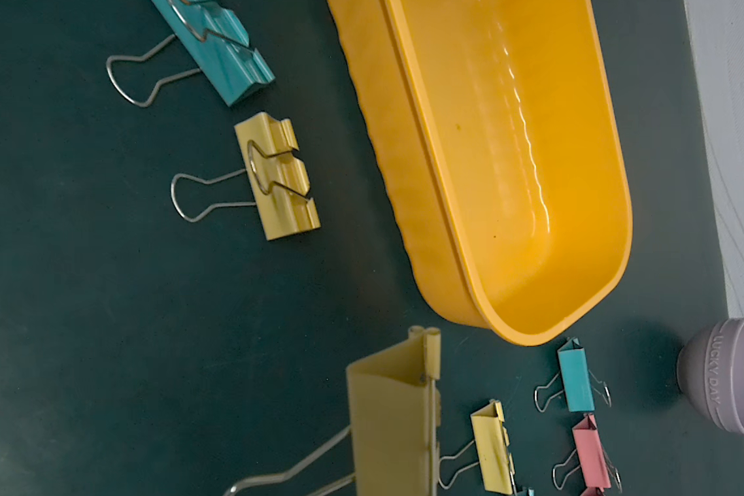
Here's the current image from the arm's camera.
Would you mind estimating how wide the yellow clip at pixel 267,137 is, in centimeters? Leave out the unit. 2.7
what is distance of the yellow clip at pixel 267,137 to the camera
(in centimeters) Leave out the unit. 20.1
